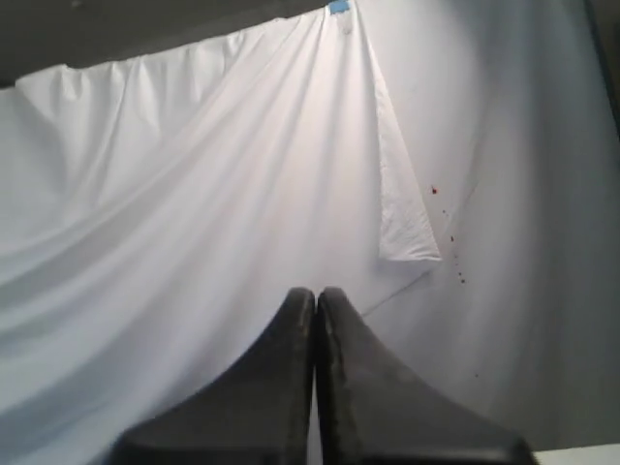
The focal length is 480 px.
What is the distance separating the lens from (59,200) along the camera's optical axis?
4.317 ft

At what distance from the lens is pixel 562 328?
1210 millimetres

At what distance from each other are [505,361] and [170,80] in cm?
115.4

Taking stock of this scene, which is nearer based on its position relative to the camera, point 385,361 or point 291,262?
point 385,361

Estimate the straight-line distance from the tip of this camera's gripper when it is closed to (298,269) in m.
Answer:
1.169

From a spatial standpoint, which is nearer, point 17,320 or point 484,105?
point 484,105

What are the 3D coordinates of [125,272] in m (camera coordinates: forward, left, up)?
(1.324, 0.507, -0.162)

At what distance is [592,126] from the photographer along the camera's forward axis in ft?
3.857

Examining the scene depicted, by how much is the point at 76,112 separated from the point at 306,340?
55.38 inches

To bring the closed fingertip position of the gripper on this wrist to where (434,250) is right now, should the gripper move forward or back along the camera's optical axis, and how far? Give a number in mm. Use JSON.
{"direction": "forward", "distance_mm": 1078}

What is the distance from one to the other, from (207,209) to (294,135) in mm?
312

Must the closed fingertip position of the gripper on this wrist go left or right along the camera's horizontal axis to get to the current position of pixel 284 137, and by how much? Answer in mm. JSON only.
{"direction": "left", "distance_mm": 69}

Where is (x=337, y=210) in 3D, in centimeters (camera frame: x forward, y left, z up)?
(126.5, -7.5, 0.8)

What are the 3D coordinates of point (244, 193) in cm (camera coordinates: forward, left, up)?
(128.9, 17.5, 5.6)

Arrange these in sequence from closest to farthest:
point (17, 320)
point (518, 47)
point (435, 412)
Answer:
point (435, 412) → point (518, 47) → point (17, 320)

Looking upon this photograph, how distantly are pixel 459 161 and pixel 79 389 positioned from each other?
3.957 feet

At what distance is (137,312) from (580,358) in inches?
45.72

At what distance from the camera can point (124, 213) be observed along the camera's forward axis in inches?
51.64

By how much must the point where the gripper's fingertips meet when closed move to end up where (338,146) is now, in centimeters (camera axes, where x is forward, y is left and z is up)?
(113.6, -7.5, 21.1)

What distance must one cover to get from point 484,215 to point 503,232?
0.202 feet

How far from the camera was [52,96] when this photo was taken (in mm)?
1322

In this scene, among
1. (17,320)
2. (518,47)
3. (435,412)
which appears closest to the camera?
(435,412)

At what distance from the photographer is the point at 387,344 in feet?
4.154

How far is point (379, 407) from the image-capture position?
0.213 feet

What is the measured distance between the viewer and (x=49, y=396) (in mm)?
1352

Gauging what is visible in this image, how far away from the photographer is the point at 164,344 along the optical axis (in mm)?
1321
